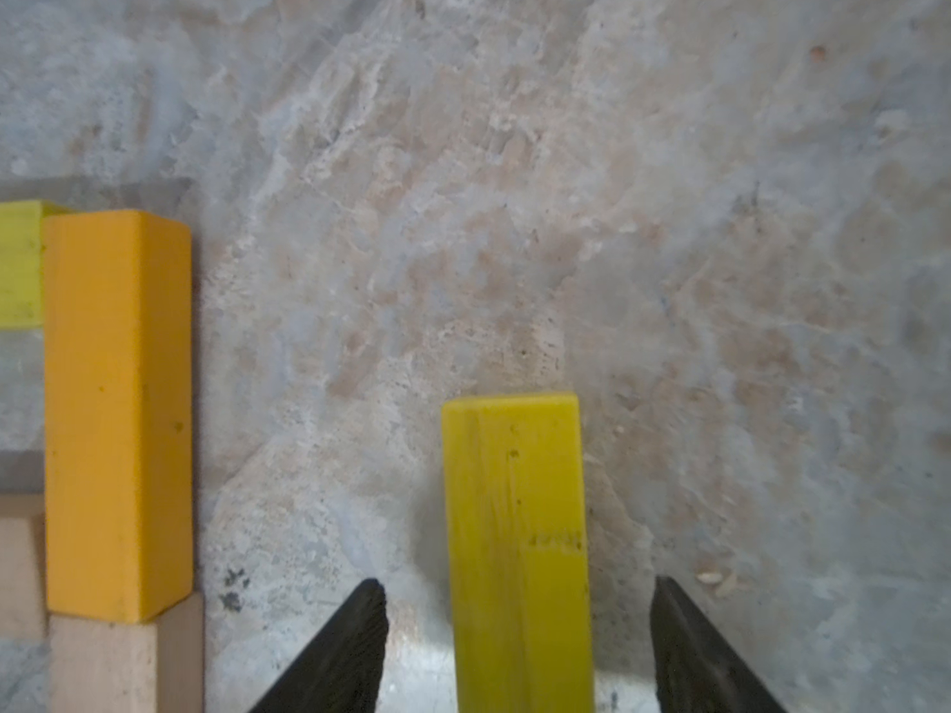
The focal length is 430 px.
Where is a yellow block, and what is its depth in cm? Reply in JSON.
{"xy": [514, 496], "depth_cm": 9.0}
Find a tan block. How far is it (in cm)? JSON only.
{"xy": [119, 668], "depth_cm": 10.8}
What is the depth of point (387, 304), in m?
0.112
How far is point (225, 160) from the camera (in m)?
0.119
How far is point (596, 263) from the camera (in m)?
0.105
